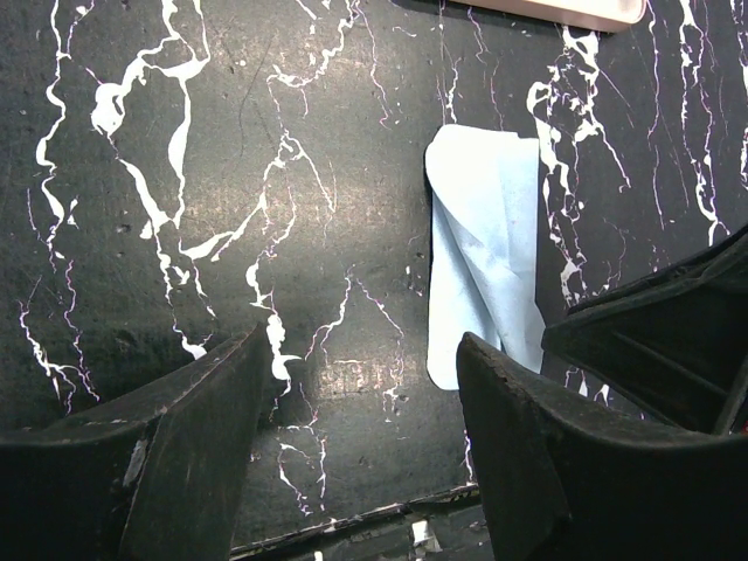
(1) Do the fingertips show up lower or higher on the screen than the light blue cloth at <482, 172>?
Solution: Lower.
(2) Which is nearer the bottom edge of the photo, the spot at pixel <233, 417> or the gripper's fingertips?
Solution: The spot at pixel <233, 417>.
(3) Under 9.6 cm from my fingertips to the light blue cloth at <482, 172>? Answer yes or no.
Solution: No.
